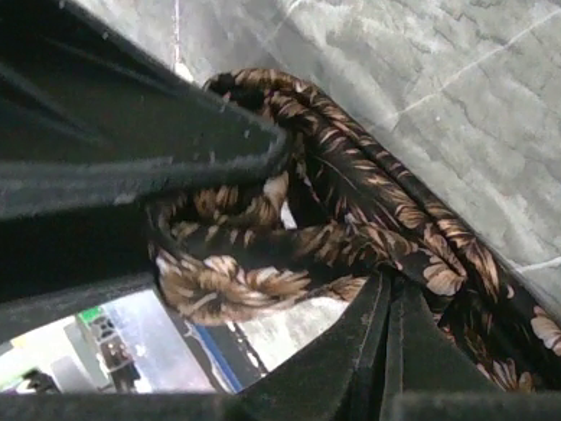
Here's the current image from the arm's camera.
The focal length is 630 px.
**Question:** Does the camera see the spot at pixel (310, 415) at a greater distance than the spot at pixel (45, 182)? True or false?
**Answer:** False.

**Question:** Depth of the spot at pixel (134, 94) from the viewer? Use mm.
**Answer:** 151 mm from the camera.

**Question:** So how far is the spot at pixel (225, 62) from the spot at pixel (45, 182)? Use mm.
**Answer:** Close to 85 mm.

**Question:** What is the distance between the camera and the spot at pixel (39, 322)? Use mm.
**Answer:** Depth: 171 mm.

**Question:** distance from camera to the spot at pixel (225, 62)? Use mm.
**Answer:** 204 mm.

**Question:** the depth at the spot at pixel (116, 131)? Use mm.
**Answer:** The camera is 144 mm from the spot at pixel (116, 131).

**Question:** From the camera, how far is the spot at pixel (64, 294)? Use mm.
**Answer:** Its depth is about 162 mm.

